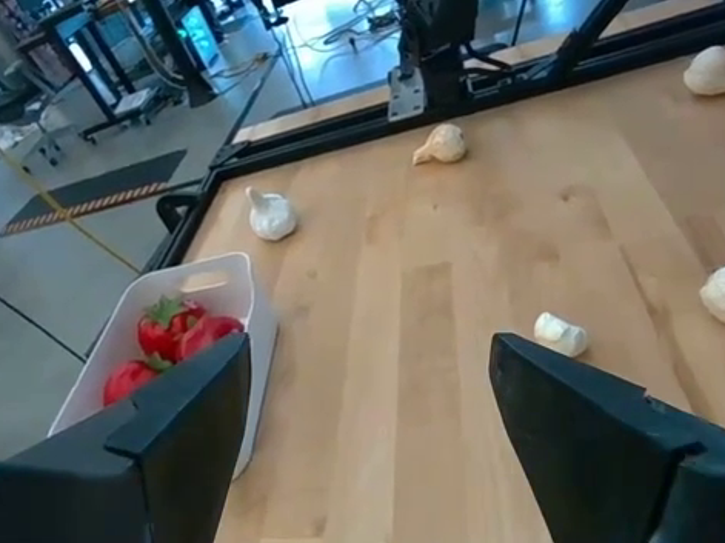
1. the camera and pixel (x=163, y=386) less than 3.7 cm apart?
No.
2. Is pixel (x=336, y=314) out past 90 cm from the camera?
No.
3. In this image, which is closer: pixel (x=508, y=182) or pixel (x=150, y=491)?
pixel (x=150, y=491)
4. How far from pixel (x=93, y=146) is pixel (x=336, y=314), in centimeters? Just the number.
471.1
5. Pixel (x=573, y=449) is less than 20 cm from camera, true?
Yes.
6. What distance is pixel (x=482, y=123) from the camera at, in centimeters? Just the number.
65.2
